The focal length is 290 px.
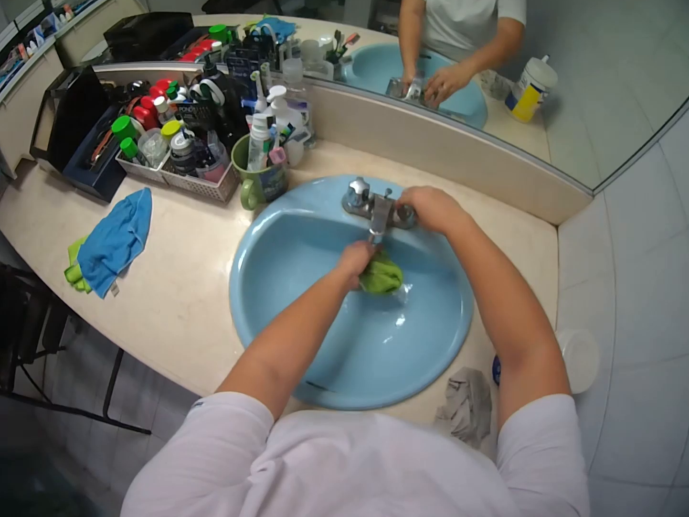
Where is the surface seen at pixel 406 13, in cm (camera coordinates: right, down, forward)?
(19.7, -75.2, 65.5)

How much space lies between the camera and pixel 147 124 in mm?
524

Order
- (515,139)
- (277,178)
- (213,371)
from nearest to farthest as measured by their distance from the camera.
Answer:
(213,371)
(277,178)
(515,139)

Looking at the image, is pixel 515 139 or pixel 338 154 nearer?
pixel 338 154

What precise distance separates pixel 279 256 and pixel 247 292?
93 mm

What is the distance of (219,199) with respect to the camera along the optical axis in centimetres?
56.0

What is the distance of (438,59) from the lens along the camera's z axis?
81.9cm

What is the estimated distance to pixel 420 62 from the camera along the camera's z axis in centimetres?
84.9

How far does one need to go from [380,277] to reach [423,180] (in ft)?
0.832

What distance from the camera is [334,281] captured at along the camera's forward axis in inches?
18.26

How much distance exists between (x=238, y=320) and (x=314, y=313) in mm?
184

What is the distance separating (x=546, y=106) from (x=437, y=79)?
512 mm

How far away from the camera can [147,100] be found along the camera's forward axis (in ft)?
1.669

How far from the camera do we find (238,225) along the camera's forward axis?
0.566 m

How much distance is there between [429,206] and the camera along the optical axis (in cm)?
42.3

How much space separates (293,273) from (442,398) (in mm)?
374

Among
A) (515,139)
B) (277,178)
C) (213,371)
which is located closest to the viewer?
(213,371)

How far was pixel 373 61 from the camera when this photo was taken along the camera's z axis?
79.0cm

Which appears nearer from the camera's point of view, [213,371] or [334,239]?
[213,371]

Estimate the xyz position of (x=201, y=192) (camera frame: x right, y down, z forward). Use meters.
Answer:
(-0.301, -0.134, 0.555)

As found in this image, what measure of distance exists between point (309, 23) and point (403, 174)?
86.5cm

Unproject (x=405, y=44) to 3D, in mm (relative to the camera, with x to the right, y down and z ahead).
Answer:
(187, -645, 702)

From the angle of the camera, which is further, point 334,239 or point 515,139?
point 515,139
